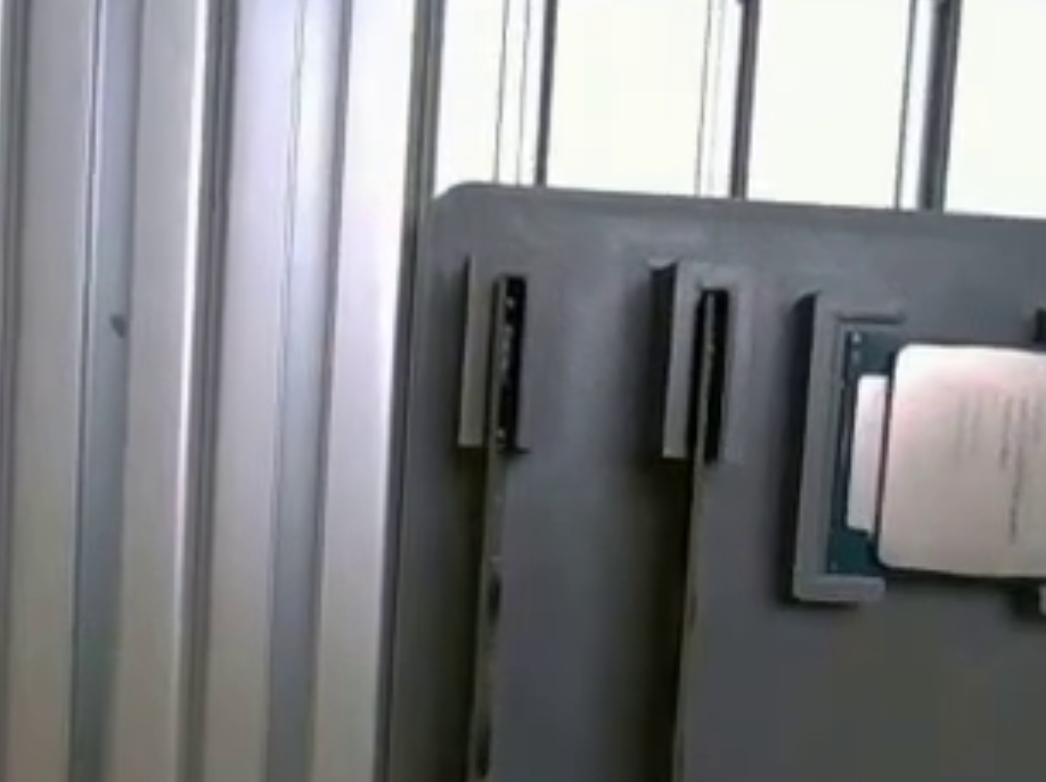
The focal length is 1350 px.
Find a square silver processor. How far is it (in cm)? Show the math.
Position in the image: (982, 476)
Edge pixels: (971, 576), (987, 348)
Span in pixels = √((987 − 971)² + (576 − 348)²) = 229 px
Actual span ≈ 4.2 cm
Distance = focal length × actual span ÷ span in pixels = 1350 × 4.2 ÷ 229 = 24.8 cm
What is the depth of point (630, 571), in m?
0.262
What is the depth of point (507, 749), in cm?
26.5
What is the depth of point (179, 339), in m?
0.266
